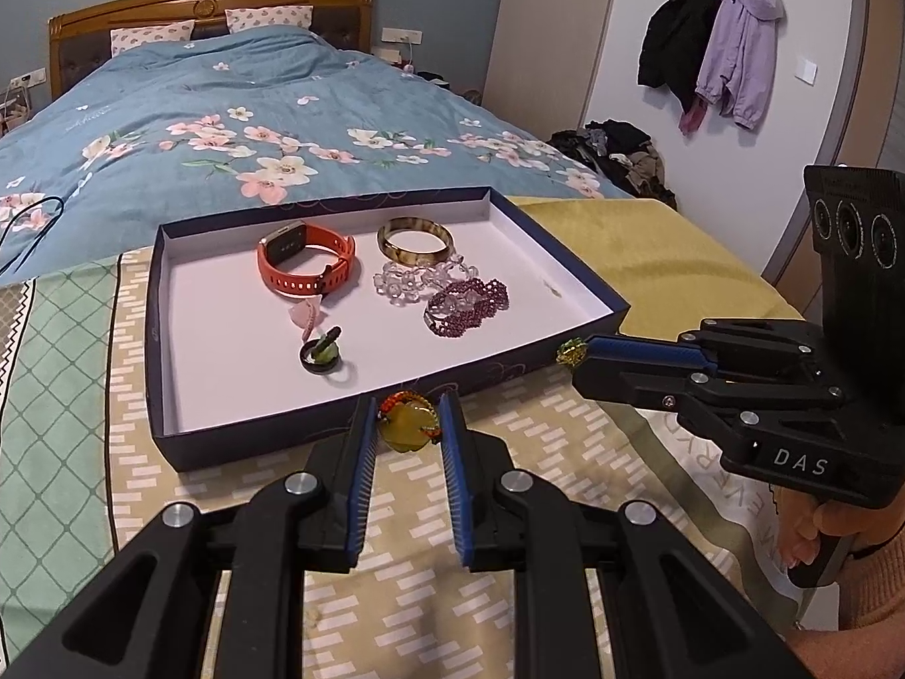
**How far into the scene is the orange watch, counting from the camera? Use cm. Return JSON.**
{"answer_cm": 29.2}

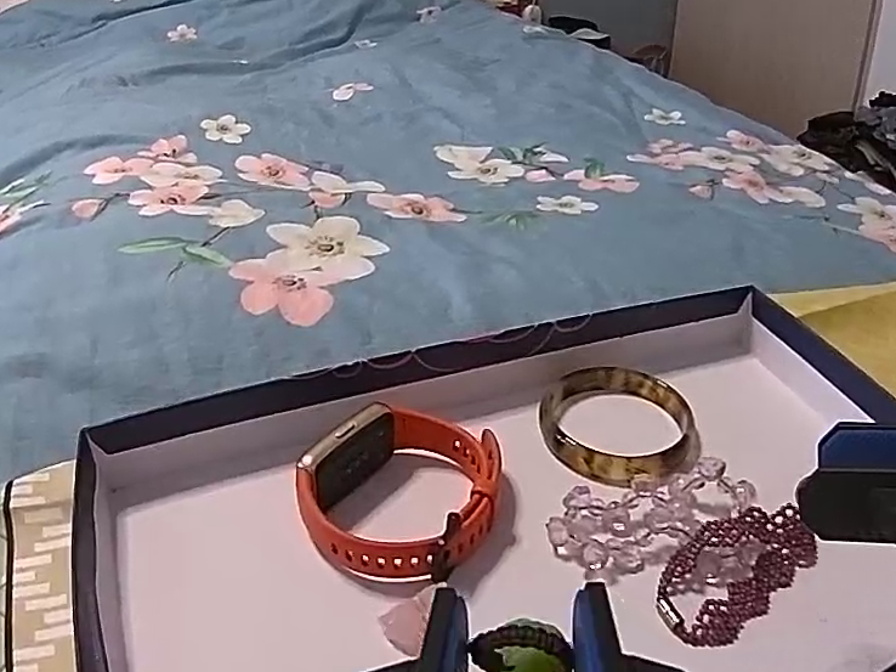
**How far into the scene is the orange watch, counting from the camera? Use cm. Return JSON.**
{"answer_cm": 25.0}

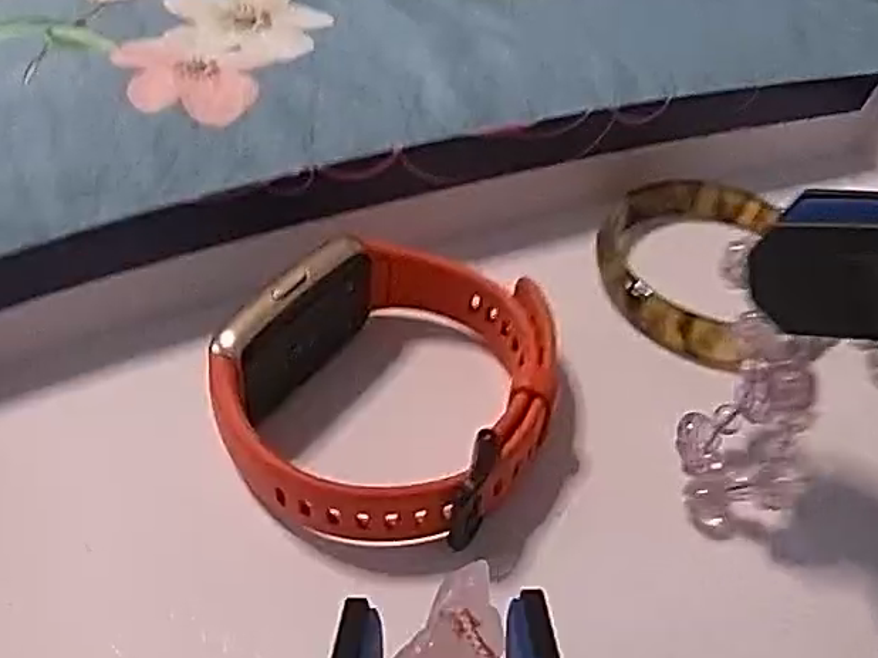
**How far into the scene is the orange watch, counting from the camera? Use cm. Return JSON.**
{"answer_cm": 17.5}

